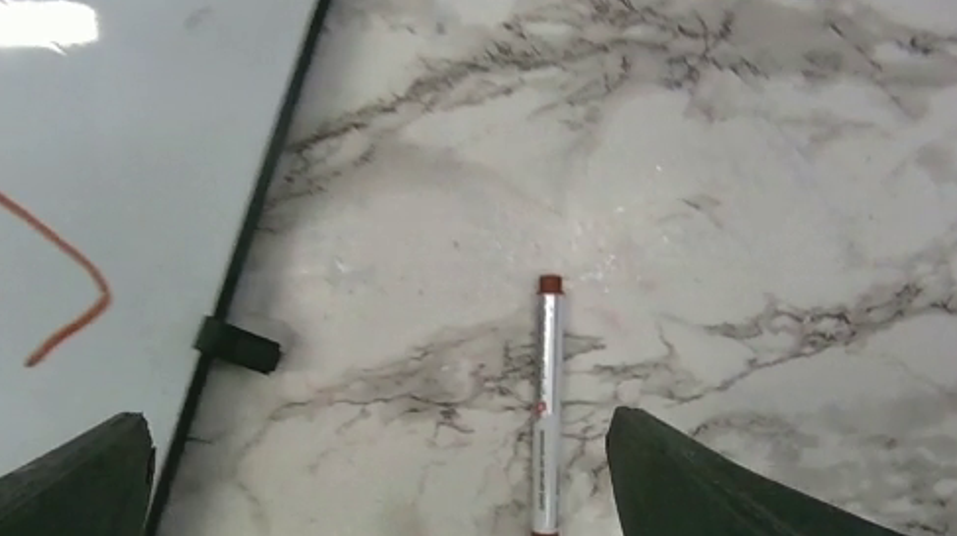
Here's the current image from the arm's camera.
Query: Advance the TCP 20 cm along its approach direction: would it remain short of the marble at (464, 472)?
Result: No
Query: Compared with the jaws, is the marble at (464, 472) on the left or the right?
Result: right
